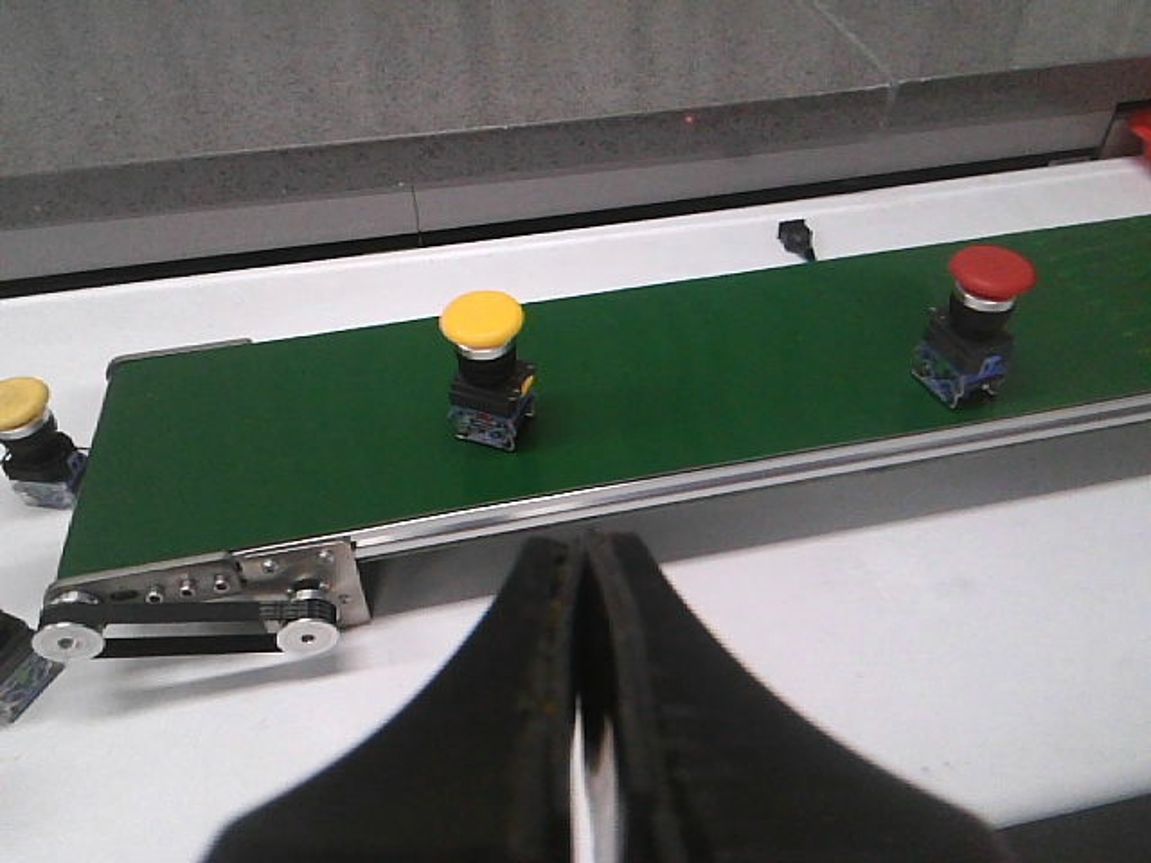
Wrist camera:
Which is horizontally closer to the image's left edge, the yellow button at pixel (481,319) or the red button at pixel (997,274)?
the yellow button
If someone named the wrong side of the red button at pixel (997,274) for the yellow button at pixel (481,319) from the camera's view, which side would a correction say: left or right?
left
